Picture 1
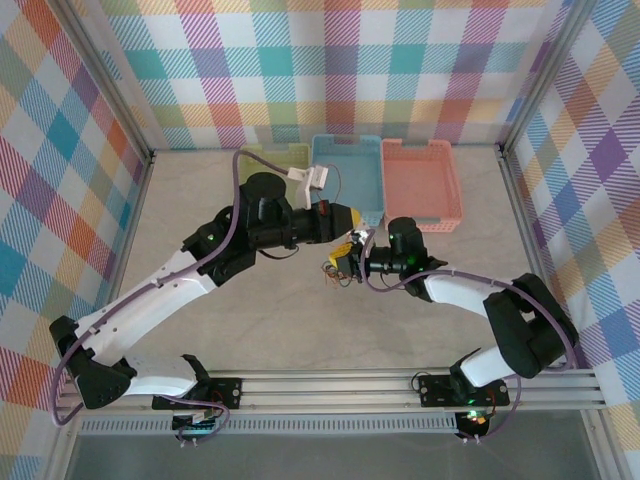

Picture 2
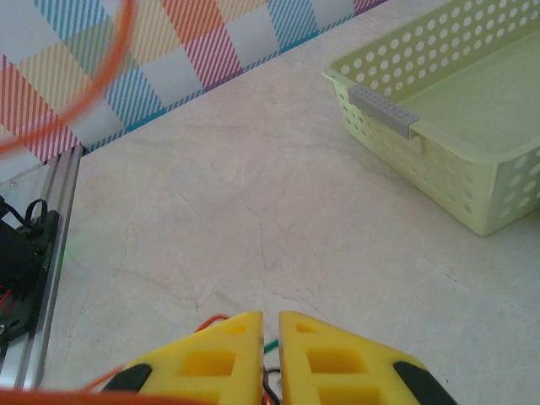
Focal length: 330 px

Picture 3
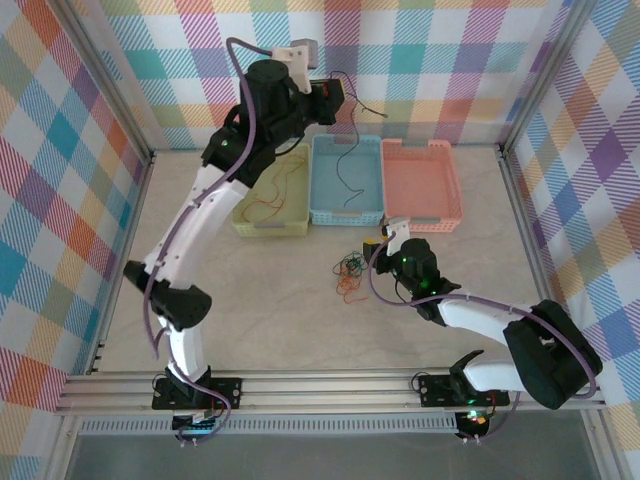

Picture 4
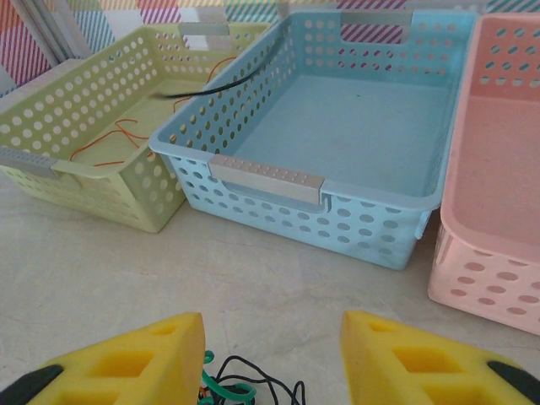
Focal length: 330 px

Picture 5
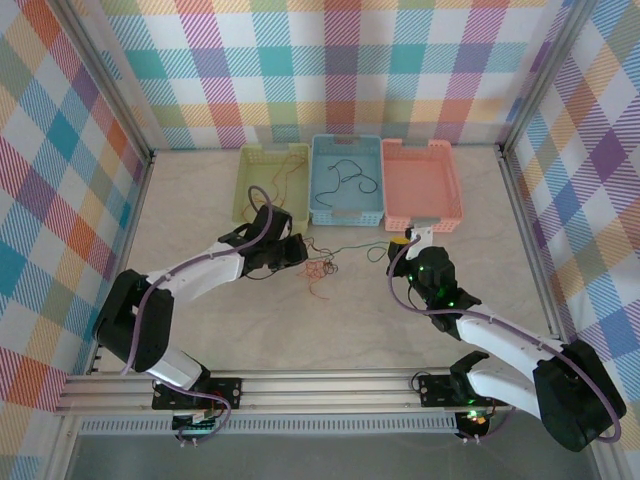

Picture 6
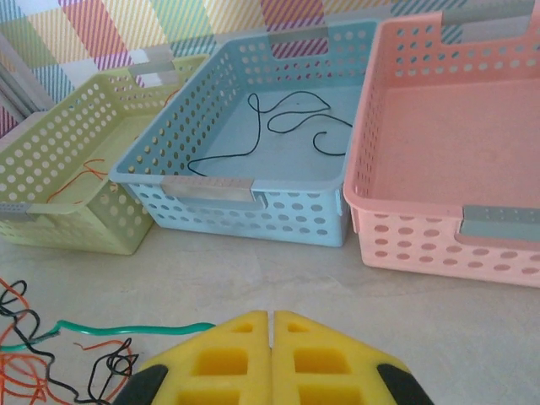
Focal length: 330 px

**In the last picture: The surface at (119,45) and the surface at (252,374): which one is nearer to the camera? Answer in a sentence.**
Of the surface at (119,45) and the surface at (252,374), the lower depth value goes to the surface at (252,374).

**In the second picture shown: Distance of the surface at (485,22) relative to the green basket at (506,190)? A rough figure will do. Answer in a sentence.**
Between the green basket at (506,190) and the surface at (485,22), the distance is 0.26 meters.

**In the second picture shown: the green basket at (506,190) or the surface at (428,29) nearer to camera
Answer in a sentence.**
Between the green basket at (506,190) and the surface at (428,29), the one closer to the camera is the green basket at (506,190).

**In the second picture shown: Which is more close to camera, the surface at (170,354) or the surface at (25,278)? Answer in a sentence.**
Between the surface at (170,354) and the surface at (25,278), the one closer to the camera is the surface at (170,354).

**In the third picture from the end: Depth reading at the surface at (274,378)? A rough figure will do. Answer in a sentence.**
The camera is separated from the surface at (274,378) by 0.20 meters.

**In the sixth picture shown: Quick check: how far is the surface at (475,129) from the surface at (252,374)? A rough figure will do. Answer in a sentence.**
The direct distance between the surface at (475,129) and the surface at (252,374) works out to 0.36 meters.

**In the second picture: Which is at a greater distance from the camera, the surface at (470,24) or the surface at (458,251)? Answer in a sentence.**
Of the surface at (470,24) and the surface at (458,251), the one with the larger depth is the surface at (470,24).

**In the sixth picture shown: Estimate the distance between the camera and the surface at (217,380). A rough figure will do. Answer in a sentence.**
In camera coordinates, the surface at (217,380) has a depth of 0.06 meters.

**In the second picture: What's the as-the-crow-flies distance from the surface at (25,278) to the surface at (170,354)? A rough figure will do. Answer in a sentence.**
The surface at (170,354) lies at a distance from the surface at (25,278) of about 0.40 meters.

